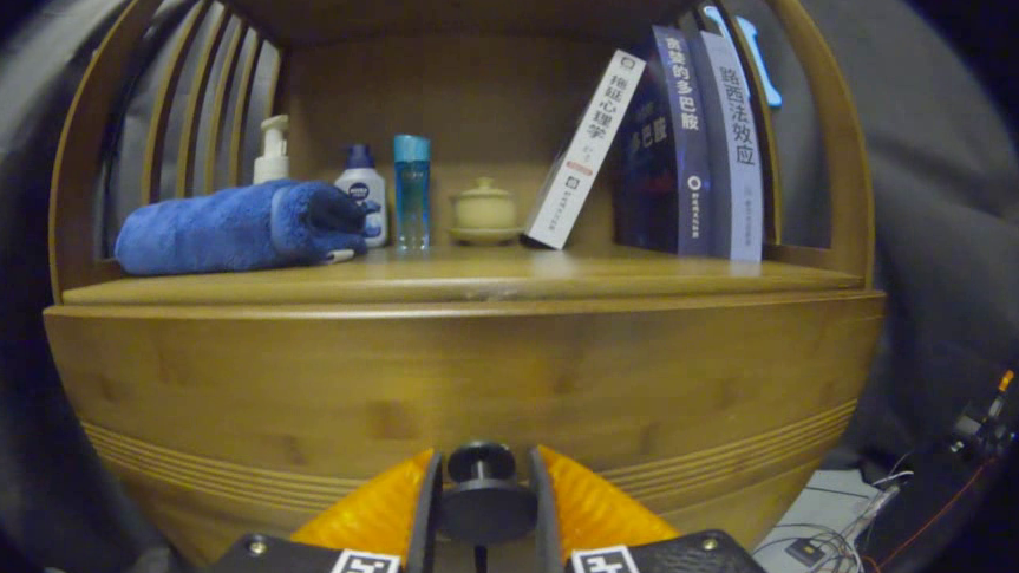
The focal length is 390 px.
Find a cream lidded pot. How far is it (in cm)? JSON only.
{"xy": [483, 210], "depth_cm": 37.8}
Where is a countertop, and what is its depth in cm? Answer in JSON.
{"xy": [479, 279], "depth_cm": 15.4}
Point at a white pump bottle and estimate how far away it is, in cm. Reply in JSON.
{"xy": [270, 151], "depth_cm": 35.1}
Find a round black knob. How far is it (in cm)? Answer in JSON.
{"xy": [483, 494], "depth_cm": 10.8}
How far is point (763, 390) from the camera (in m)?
0.157
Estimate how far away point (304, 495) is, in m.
0.143
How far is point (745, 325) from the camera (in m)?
0.149
